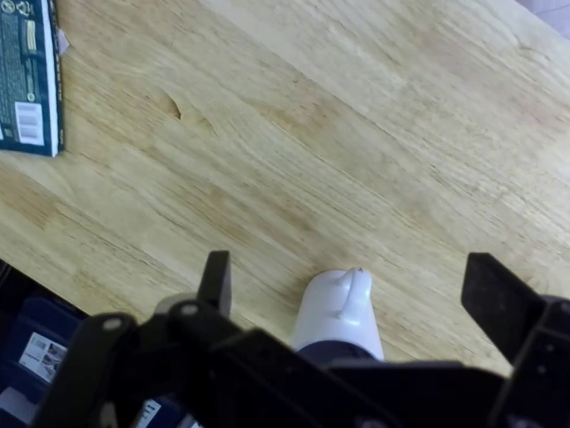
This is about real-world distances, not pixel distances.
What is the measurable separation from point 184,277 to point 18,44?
0.28 m

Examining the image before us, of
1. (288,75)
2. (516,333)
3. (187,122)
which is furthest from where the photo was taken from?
(187,122)

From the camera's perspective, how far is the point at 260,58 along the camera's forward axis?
1.295 feet

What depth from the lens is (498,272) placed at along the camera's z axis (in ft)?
0.46

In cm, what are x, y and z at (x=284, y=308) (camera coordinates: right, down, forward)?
(-0.1, 10.5, 48.3)

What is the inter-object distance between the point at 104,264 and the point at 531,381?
0.48 m

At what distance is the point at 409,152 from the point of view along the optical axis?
407 millimetres

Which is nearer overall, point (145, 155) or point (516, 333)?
point (516, 333)

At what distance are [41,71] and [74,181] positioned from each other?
117 mm

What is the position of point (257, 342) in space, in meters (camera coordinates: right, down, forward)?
(-0.006, 0.028, 0.094)

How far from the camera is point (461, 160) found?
404 mm

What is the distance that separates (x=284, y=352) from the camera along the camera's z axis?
0.300 ft

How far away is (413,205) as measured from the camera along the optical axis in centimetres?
42.4

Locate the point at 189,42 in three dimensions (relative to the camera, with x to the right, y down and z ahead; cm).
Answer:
(-8.8, -15.7, 39.8)

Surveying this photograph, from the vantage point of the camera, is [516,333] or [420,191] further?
[420,191]

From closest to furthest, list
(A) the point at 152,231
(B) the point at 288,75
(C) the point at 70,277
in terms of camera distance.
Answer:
(B) the point at 288,75 → (A) the point at 152,231 → (C) the point at 70,277

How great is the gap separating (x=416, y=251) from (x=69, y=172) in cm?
37.1

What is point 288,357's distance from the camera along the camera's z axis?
0.09 metres

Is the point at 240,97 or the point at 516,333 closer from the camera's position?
the point at 516,333

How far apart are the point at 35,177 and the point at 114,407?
1.491 feet

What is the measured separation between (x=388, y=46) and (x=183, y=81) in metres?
0.19

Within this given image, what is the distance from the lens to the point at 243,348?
0.301 feet

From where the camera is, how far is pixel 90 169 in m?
0.46
